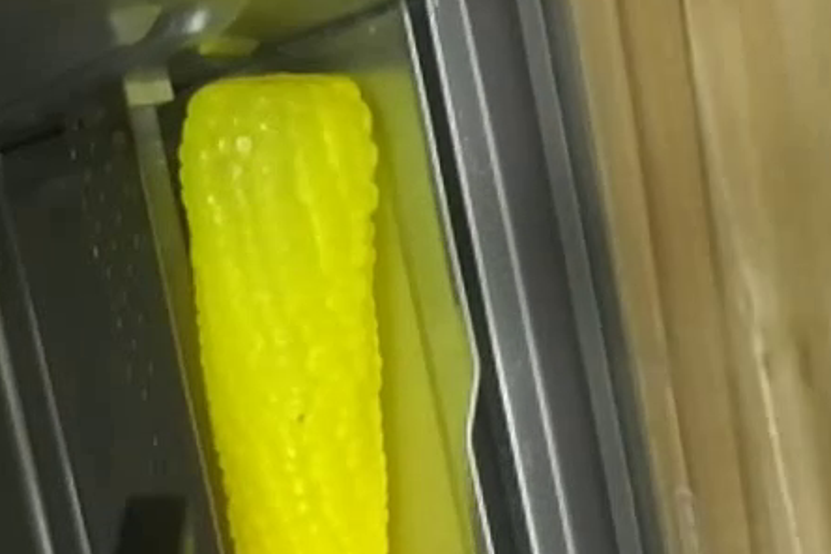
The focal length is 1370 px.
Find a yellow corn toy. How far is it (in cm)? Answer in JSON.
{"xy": [274, 145], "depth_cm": 32.4}
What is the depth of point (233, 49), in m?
0.335
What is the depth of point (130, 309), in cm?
41.5
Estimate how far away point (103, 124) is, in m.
0.382
